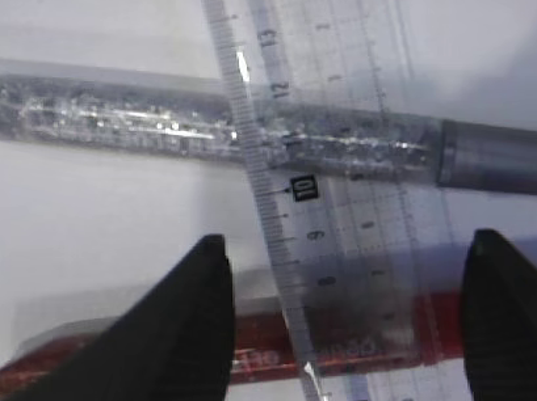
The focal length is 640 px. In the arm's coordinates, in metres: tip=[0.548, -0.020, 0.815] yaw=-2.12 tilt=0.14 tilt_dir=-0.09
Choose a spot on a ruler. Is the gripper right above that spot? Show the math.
Ruler: at (314, 152)
Going straight down, the gripper lands at: (345, 223)
Offset right in the picture: about -0.006 m
Offset up in the picture: about 0.016 m
Picture right, in the arm's axes = (cos(yaw), sin(yaw)) = (cos(-2.12), sin(-2.12)) = (-0.522, -0.853)
Picture up, in the arm's axes = (-sin(yaw), cos(yaw)) = (0.853, -0.522)
Move = offset right * picture right + offset up * picture up = -0.006 * (-0.522, -0.853) + 0.016 * (0.853, -0.522) = (0.017, -0.003) m
New position = tip + move = (0.548, -0.020) + (0.017, -0.003) = (0.565, -0.023) m
Distance to move = sqrt(0.017^2 + (-0.003)^2) = 0.017 m
Lined up (within 0.02 m)? 0.017 < 0.02, so yes
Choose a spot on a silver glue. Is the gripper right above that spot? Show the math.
Silver glue: at (281, 138)
Going straight down, the gripper lands at: (345, 223)
Offset right in the picture: about -0.012 m
Offset up in the picture: about 0.018 m
Picture right, in the arm's axes = (cos(yaw), sin(yaw)) = (cos(-2.12), sin(-2.12)) = (-0.522, -0.853)
Picture up, in the arm's axes = (-sin(yaw), cos(yaw)) = (0.853, -0.522)
Move = offset right * picture right + offset up * picture up = -0.012 * (-0.522, -0.853) + 0.018 * (0.853, -0.522) = (0.022, 0.001) m
New position = tip + move = (0.548, -0.020) + (0.022, 0.001) = (0.570, -0.019) m
Distance to move = sqrt(0.022^2 + 0.001^2) = 0.022 m
Lined up (within 0.02 m)? 0.022 >= 0.02, so no
